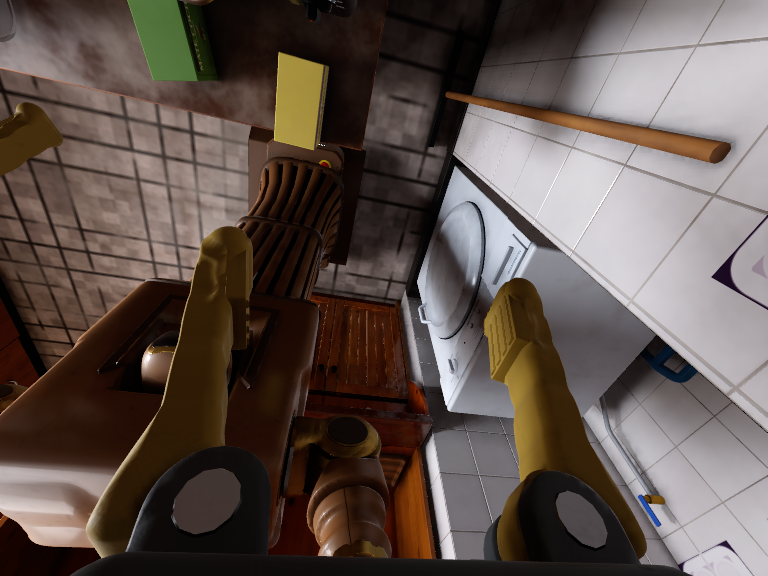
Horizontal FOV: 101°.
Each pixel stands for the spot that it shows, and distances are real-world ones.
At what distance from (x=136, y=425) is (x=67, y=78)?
1.710 ft

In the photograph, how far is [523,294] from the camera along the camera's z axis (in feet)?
0.414

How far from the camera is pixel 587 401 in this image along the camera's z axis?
102.4 centimetres

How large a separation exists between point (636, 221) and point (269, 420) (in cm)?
57.3

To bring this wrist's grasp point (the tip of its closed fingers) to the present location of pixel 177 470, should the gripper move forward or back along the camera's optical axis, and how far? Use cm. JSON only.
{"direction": "back", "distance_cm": 8.5}

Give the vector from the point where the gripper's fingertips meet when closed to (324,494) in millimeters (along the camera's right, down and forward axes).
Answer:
(-71, 257, 256)

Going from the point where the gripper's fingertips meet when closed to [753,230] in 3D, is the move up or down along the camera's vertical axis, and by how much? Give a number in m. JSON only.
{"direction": "up", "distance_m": 0.056}

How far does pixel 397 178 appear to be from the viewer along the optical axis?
58.33 inches

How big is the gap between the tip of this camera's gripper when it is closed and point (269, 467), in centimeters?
33.8

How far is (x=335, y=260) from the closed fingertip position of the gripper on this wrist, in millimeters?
1449

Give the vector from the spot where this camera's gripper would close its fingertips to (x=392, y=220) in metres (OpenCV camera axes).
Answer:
(0.045, -0.335, 1.458)

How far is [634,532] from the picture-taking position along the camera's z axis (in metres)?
0.061

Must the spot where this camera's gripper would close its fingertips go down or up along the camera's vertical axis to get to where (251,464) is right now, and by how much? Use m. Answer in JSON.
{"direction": "down", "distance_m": 0.033}

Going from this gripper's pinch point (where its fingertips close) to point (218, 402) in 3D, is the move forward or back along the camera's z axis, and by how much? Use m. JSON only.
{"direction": "back", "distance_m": 0.069}

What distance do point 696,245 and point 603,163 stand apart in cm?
22.3

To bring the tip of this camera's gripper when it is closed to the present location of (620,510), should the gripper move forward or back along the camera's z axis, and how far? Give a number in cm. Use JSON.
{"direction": "back", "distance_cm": 7.2}

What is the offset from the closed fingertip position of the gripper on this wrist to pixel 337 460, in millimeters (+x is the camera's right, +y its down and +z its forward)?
(-59, 229, 282)

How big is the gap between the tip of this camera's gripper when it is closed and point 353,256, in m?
1.575

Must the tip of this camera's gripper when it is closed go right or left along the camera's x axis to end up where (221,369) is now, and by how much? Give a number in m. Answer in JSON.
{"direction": "left", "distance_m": 0.035}

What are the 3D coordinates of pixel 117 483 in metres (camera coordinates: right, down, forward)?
(-0.042, 0.030, 0.050)
